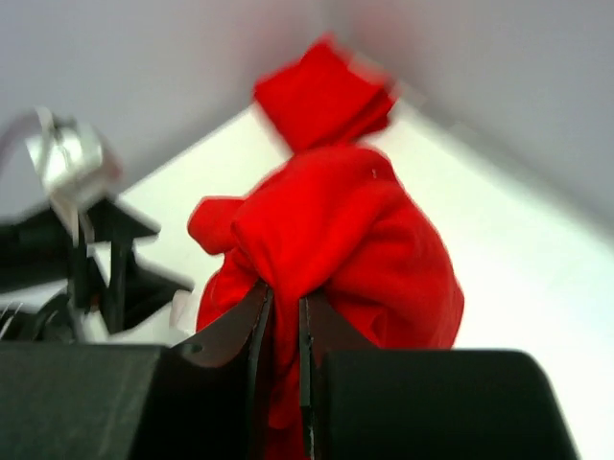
nearer of the surface at (96,17) and the surface at (124,87) = surface at (96,17)
nearer of the surface at (567,265) and the surface at (192,79) = surface at (567,265)
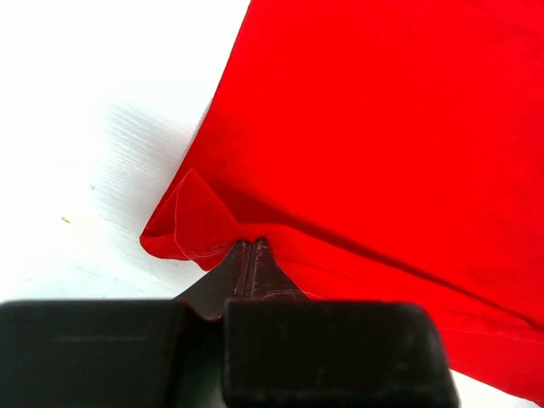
nearer of the surface at (484,364) and the surface at (22,216) = surface at (22,216)
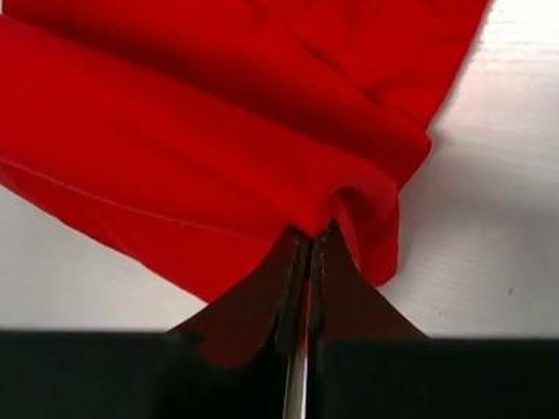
nearer of the surface at (255,155) and the surface at (127,406) = surface at (127,406)
